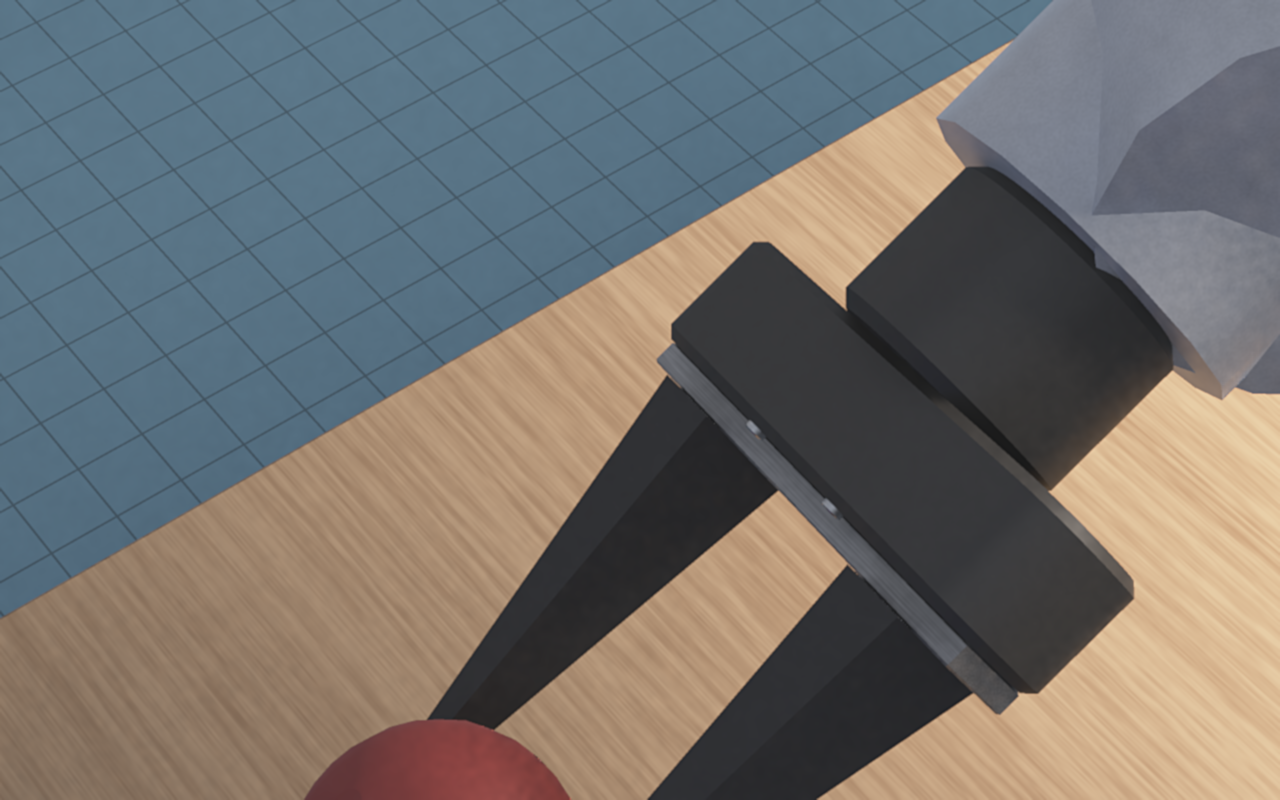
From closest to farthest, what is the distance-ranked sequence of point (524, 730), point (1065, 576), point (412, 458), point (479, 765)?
point (1065, 576)
point (479, 765)
point (524, 730)
point (412, 458)

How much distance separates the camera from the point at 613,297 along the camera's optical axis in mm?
814

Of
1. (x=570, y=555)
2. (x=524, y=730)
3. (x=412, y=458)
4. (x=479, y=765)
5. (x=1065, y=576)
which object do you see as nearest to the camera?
(x=1065, y=576)

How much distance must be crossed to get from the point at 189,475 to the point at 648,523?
991 millimetres

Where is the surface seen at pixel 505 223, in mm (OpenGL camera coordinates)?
(-83, 109, -1660)

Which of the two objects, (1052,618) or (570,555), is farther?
(570,555)

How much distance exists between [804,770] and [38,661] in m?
0.286

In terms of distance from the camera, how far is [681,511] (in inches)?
22.76

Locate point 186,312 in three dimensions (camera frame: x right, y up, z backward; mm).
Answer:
(-271, 52, -1610)

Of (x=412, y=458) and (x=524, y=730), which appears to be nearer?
(x=524, y=730)

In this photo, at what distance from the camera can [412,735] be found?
0.545m

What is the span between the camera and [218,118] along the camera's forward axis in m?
1.713

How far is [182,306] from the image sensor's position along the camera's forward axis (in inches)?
63.48

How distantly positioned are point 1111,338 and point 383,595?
28.1 centimetres

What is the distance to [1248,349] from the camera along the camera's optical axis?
1.735 feet

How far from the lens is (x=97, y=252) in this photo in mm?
1639

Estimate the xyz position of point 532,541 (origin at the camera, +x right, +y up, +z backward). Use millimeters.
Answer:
(-30, -40, -756)

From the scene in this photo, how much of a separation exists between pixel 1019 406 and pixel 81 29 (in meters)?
1.338

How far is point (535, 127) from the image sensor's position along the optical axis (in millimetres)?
1713

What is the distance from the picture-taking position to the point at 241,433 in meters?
1.552

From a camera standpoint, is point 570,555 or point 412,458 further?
point 412,458

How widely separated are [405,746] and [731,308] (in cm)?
11.7

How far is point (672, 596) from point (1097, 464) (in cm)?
13.2
